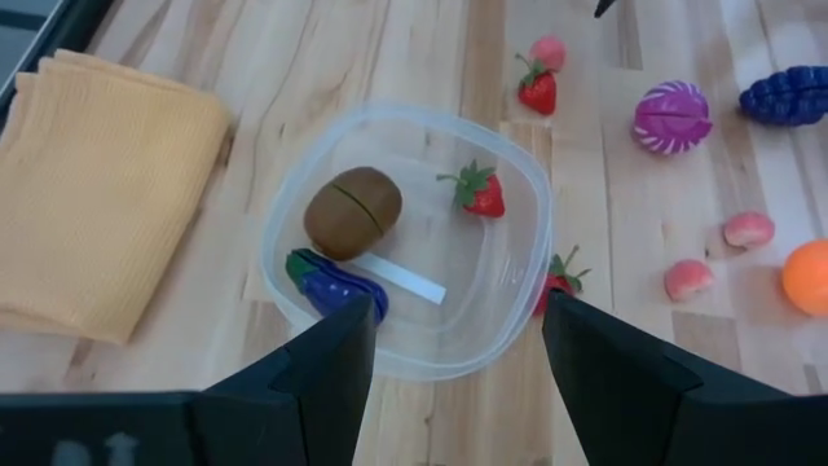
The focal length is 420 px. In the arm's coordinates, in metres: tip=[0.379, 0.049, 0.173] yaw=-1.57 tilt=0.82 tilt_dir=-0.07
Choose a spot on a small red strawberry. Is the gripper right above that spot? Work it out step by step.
Small red strawberry: at (538, 88)
Spot straight below the gripper: (416, 392)
Error right in the image ≈ 0.097 m
Error up in the image ≈ 0.228 m
Image right, in the arm's axes = (cos(yaw), sin(yaw)) = (cos(-1.57), sin(-1.57)) = (0.001, -1.000)
Image up, in the arm's axes = (-sin(yaw), cos(yaw)) = (1.000, 0.001)
Move = error right × image right + error up × image up = 0.097 × (0.001, -1.000) + 0.228 × (1.000, 0.001) = (0.228, -0.097) m
Target = tip + move = (0.379, 0.049) + (0.228, -0.097) = (0.607, -0.048) m
Distance to move = √(0.228² + (-0.097)²) = 0.248 m
Lined up (within 0.02 m)? 0.248 ≥ 0.02, so no
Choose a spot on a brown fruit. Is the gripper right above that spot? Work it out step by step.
Brown fruit: at (352, 212)
Spot straight below the gripper: (416, 392)
Error right in the image ≈ -0.043 m
Error up in the image ≈ 0.097 m
Image right, in the arm's axes = (cos(yaw), sin(yaw)) = (cos(-1.57), sin(-1.57)) = (0.001, -1.000)
Image up, in the arm's axes = (-sin(yaw), cos(yaw)) = (1.000, 0.001)
Move = error right × image right + error up × image up = -0.043 × (0.001, -1.000) + 0.097 × (1.000, 0.001) = (0.097, 0.043) m
Target = tip + move = (0.379, 0.049) + (0.097, 0.043) = (0.476, 0.092) m
Distance to move = √(0.097² + 0.043²) = 0.106 m
Lined up (within 0.02 m)? 0.106 ≥ 0.02, so no
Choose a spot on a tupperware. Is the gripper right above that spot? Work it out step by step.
Tupperware: at (458, 264)
Spot straight below the gripper: (416, 392)
Error right in the image ≈ 0.029 m
Error up in the image ≈ 0.084 m
Image right, in the arm's axes = (cos(yaw), sin(yaw)) = (cos(-1.57), sin(-1.57)) = (0.001, -1.000)
Image up, in the arm's axes = (-sin(yaw), cos(yaw)) = (1.000, 0.001)
Move = error right × image right + error up × image up = 0.029 × (0.001, -1.000) + 0.084 × (1.000, 0.001) = (0.084, -0.029) m
Target = tip + move = (0.379, 0.049) + (0.084, -0.029) = (0.463, 0.020) m
Distance to move = √(0.084² + (-0.029)²) = 0.089 m
Lined up (within 0.02 m)? 0.089 ≥ 0.02, so no
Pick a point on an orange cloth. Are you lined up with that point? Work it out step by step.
Orange cloth: at (113, 136)
Spot straight below the gripper: (416, 392)
Error right in the image ≈ -0.216 m
Error up in the image ≈ 0.164 m
Image right, in the arm's axes = (cos(yaw), sin(yaw)) = (cos(-1.57), sin(-1.57)) = (0.001, -1.000)
Image up, in the arm's axes = (-sin(yaw), cos(yaw)) = (1.000, 0.001)
Move = error right × image right + error up × image up = -0.216 × (0.001, -1.000) + 0.164 × (1.000, 0.001) = (0.164, 0.216) m
Target = tip + move = (0.379, 0.049) + (0.164, 0.216) = (0.543, 0.265) m
Distance to move = √(0.164² + 0.216²) = 0.271 m
Lined up (within 0.02 m)? 0.271 ≥ 0.02, so no
